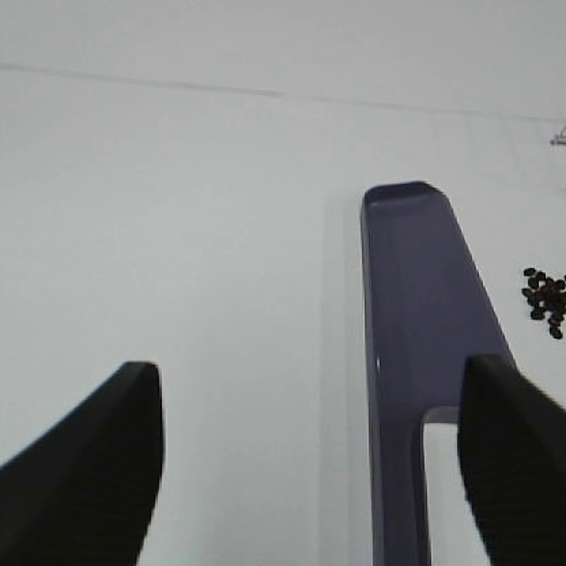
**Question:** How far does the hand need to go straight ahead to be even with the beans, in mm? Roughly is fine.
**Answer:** About 367 mm, forward only.

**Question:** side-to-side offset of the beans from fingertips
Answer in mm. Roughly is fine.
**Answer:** Should be 201 mm right.

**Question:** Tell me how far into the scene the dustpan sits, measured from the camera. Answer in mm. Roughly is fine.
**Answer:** The dustpan sits about 477 mm away.

